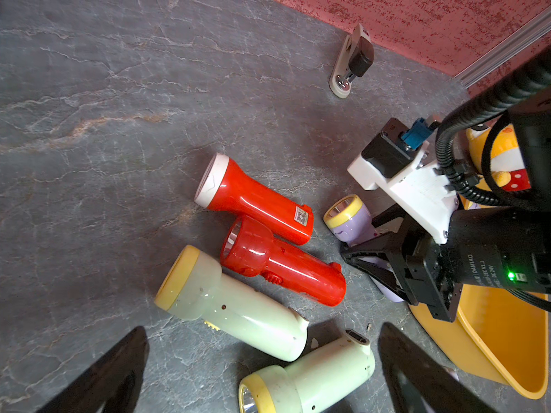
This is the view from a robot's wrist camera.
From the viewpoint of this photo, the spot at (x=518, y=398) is 341 mm away.
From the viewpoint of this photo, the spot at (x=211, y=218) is 221 mm away.
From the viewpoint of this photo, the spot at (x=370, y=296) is 279 mm away.
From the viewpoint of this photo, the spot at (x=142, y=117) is 221 mm away.
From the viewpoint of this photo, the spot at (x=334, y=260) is 272 mm away.
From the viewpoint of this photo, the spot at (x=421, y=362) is 75 mm away.
